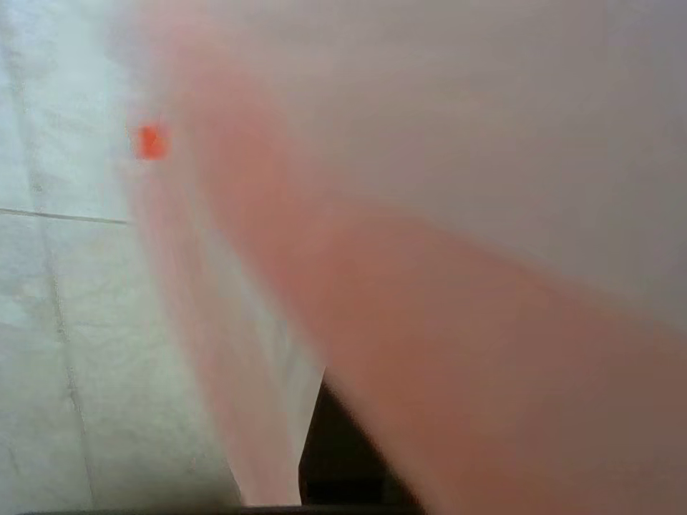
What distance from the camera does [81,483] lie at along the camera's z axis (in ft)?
1.601

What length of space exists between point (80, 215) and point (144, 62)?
0.412 feet

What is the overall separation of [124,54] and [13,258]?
0.606ft

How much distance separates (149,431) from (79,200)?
0.237 metres

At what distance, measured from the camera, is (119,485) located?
1.615ft

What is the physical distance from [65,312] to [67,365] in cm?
5.6

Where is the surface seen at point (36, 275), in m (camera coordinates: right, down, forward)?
(-0.240, 0.014, 0.381)

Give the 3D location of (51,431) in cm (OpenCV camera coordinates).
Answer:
(-27.5, 16.5, 45.5)

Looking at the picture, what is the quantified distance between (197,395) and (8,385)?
16.1 cm

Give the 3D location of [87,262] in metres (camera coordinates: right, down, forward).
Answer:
(-0.199, 0.004, 0.378)

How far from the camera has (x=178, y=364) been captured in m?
0.427

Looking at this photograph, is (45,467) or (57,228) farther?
(45,467)

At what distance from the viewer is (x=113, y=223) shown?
36.4 cm

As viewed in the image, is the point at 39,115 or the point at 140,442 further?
the point at 140,442

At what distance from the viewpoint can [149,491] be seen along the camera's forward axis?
0.499 m

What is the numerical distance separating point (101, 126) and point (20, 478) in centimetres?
37.8

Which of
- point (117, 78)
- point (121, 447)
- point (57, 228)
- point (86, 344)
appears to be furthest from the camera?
point (121, 447)

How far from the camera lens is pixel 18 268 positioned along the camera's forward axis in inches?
14.88

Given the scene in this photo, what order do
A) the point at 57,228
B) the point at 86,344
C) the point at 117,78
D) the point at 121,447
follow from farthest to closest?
the point at 121,447, the point at 86,344, the point at 57,228, the point at 117,78

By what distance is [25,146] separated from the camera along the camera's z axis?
0.336 meters

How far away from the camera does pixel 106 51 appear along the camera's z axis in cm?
30.9

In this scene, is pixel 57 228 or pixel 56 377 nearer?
pixel 57 228

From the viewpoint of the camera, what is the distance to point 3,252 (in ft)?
1.220
